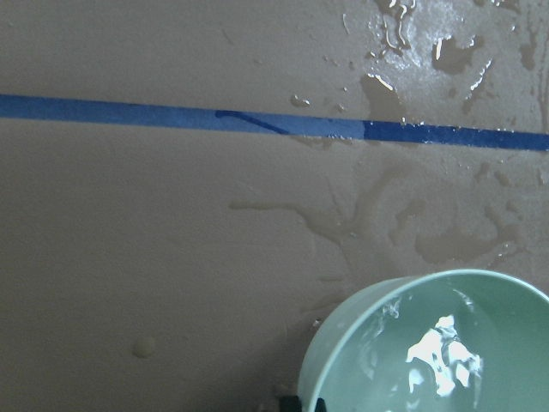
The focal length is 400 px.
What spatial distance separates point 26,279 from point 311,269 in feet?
0.41

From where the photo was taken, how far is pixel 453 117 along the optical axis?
0.703 feet

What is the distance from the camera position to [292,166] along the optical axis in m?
0.19

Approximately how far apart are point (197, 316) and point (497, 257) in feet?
0.54

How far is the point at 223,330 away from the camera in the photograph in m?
0.18

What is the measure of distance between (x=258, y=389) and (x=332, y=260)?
70 millimetres

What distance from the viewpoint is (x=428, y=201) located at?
210 millimetres

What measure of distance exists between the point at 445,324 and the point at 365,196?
0.07m

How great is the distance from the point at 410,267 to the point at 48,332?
172mm

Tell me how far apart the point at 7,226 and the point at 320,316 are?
0.473 feet

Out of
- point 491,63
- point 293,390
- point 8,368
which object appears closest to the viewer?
point 8,368

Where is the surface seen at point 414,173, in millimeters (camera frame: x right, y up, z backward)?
(73, 18, -208)

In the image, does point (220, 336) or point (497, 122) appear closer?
point (220, 336)

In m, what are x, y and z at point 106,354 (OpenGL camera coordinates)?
(-0.073, -0.063, -0.173)

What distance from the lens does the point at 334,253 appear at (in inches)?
7.77

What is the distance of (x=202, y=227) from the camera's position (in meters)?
0.18

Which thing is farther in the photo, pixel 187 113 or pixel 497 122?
pixel 497 122

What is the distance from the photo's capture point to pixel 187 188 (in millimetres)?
182

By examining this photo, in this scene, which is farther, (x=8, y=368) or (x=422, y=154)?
(x=422, y=154)

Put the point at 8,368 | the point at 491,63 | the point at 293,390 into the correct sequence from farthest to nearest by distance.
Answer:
1. the point at 491,63
2. the point at 293,390
3. the point at 8,368

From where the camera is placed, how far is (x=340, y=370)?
184 mm

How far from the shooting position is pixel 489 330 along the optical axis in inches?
7.66

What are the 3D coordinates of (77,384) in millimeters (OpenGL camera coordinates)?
(-84, -75, -170)
